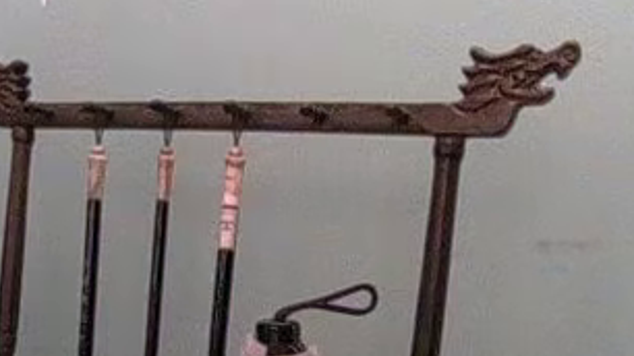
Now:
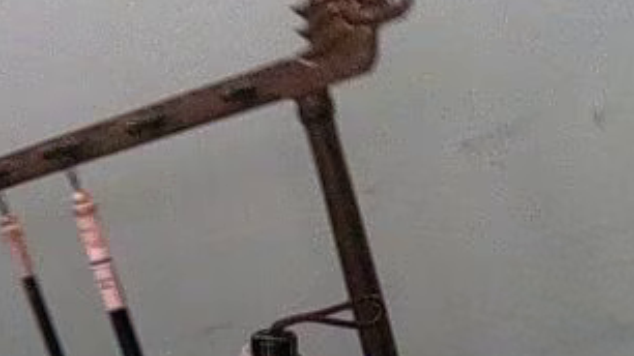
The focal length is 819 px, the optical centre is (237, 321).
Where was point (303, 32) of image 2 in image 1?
[463, 88]
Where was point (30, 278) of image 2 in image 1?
[164, 201]
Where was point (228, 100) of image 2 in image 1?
[388, 116]
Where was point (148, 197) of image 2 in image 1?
[262, 197]
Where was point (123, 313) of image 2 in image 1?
[230, 255]
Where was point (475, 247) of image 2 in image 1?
[519, 331]
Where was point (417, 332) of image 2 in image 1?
out of view
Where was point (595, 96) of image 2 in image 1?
out of view
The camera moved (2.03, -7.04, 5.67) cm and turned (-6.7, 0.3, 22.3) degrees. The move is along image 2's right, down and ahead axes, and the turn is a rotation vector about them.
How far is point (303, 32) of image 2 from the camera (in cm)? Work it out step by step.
Same point in image 1: (463, 88)
Lens distortion: small
Without the rotation = (463, 88) rotated by (6.7, -0.3, -22.3) degrees = (340, -89)
Disparity in y = -89 - 32 = -121 px
Pixels from centre = -89 - 321 = -410 px
Depth = (focal length * move down - pixels from centre * move ahead) / disparity = (819 * (-7.04) - (-410) * 5.67) / (-121) = (-5765.76 - (-2324.7)) / (-121) = -3441.06 / (-121) = 28.4 cm
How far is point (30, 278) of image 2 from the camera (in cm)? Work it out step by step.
Same point in image 1: (164, 201)
Lens distortion: small
Without the rotation = (164, 201) rotated by (6.7, -0.3, -22.3) degrees = (98, 142)
Disparity in y = 142 - 278 = -136 px
Pixels from centre = 142 - 321 = -179 px
Depth = (focal length * move down - pixels from centre * move ahead) / disparity = (819 * (-7.04) - (-179) * 5.67) / (-136) = (-5765.76 - (-1014.93)) / (-136) = -4750.83 / (-136) = 34.9 cm
